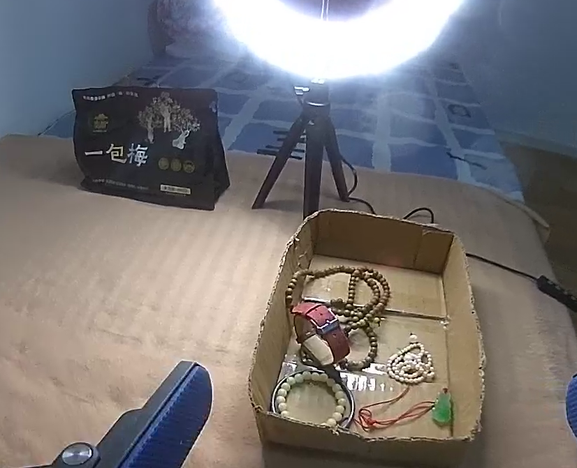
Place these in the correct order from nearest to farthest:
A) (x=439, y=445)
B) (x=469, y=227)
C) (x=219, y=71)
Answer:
(x=439, y=445), (x=469, y=227), (x=219, y=71)

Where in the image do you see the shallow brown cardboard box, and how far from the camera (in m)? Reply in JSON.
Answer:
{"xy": [469, 307], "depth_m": 0.369}

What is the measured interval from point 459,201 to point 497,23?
1.262 m

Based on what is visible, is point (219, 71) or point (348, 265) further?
point (219, 71)

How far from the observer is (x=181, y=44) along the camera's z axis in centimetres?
120.1

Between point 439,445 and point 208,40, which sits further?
point 208,40

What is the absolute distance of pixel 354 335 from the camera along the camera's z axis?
41.5 centimetres

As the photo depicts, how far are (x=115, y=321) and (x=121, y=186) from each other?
248mm

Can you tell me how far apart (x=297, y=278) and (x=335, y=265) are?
0.272ft

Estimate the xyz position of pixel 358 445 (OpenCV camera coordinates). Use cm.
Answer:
(4.4, 15.1, 27.8)

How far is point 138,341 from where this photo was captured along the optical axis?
40.7 cm

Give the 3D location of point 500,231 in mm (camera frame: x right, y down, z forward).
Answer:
(308, -4, 574)

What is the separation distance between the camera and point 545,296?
0.467 metres

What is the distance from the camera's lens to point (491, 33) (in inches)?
57.54

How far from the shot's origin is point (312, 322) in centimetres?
35.6

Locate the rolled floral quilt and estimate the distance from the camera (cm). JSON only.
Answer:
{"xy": [176, 18], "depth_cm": 114.8}

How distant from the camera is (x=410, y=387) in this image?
359 mm

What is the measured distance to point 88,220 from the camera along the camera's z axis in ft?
1.839

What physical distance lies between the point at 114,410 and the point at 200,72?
98.1 cm

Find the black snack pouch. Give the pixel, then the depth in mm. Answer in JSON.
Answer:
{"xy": [149, 148], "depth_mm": 575}
